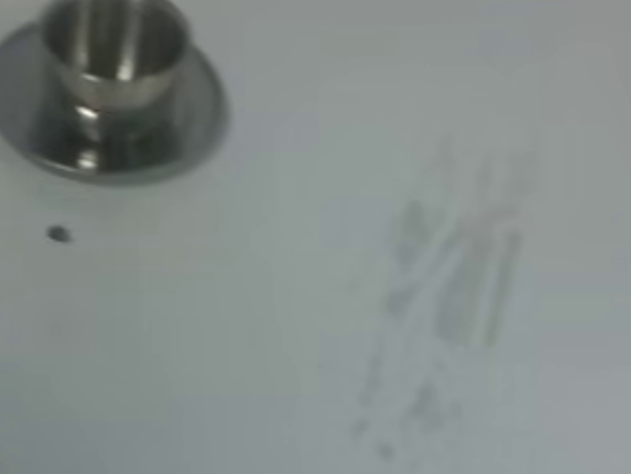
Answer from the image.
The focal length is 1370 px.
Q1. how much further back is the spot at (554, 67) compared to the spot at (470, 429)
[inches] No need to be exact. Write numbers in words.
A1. Six inches.

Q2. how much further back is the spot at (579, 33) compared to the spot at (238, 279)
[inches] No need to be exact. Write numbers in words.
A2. Six inches.

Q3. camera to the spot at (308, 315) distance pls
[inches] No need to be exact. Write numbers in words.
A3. Nineteen inches.

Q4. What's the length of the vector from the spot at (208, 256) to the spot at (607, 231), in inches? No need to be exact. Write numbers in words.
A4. Six inches.

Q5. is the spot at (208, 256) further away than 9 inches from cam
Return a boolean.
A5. True

